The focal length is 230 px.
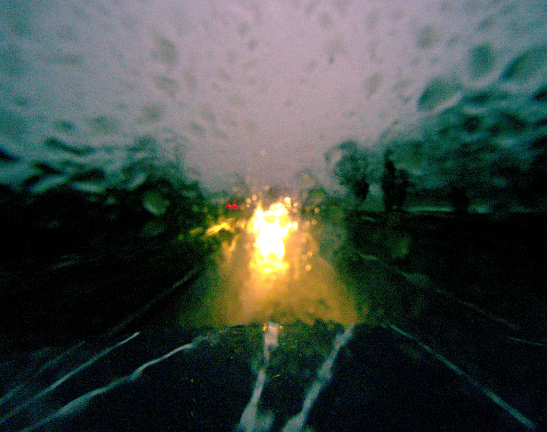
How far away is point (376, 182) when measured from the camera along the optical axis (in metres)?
36.1

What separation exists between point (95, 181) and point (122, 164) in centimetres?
732

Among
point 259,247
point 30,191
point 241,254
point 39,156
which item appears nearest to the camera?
point 241,254

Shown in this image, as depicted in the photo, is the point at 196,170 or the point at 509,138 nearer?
the point at 509,138

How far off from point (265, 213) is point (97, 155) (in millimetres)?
20357

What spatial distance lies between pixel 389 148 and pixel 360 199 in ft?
30.5

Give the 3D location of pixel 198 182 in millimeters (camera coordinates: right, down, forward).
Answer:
(-15750, -6983, 47905)

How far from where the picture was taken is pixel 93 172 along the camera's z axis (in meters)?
25.3

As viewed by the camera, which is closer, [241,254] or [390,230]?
[241,254]

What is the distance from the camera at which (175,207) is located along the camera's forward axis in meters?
25.0

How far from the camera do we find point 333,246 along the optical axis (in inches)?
345

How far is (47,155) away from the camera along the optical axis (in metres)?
22.1

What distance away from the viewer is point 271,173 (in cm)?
5051

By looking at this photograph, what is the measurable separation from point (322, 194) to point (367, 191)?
24.7 metres

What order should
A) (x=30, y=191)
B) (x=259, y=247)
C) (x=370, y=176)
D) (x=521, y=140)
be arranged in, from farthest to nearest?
(x=370, y=176), (x=30, y=191), (x=521, y=140), (x=259, y=247)

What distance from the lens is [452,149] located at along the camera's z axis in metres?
11.1

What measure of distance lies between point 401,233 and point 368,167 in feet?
111

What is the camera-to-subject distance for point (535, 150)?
1753 centimetres

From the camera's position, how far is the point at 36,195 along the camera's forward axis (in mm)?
26575

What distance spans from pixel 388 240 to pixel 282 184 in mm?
39444

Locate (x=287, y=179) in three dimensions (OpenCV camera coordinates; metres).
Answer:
(3.39, -8.79, 55.42)

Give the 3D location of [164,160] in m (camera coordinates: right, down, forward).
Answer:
(-5.43, -2.78, 11.46)

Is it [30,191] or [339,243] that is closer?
[339,243]
